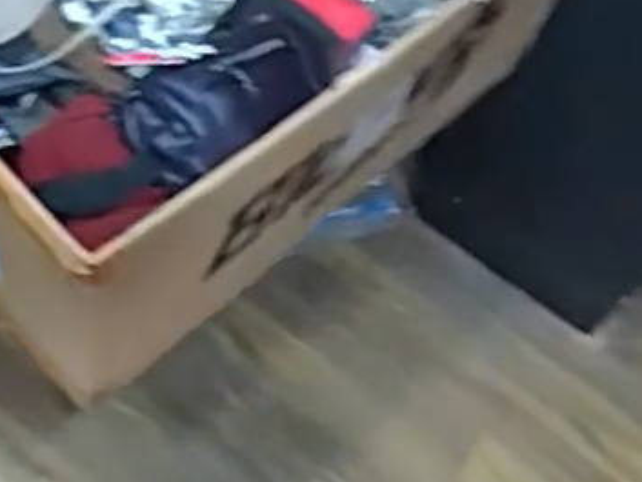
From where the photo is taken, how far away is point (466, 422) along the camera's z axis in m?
1.660

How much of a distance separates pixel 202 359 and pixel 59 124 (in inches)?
29.03

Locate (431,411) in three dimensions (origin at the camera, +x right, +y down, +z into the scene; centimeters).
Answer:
(15.3, 24.1, 166.2)

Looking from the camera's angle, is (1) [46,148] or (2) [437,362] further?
(2) [437,362]

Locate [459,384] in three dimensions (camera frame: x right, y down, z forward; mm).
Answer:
(194, 203, 1677)

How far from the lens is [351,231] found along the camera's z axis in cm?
170.8

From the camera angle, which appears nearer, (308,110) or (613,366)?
(308,110)

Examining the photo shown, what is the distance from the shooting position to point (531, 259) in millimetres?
1681

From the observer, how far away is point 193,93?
35.95 inches

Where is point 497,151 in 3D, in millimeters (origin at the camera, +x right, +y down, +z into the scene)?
(239, -124, 1567)

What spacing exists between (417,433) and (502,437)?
11.8 centimetres

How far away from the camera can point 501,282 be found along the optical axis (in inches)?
67.91

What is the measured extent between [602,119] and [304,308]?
19.99 inches

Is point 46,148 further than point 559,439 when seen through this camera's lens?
No

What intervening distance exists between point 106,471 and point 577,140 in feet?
2.592

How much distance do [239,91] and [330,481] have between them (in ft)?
2.734

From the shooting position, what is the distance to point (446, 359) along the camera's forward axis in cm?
168.2

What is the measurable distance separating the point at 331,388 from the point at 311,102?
821 mm

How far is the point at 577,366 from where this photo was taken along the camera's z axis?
1700 millimetres

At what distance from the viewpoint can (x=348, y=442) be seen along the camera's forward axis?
5.367 ft

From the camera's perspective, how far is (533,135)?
1533mm
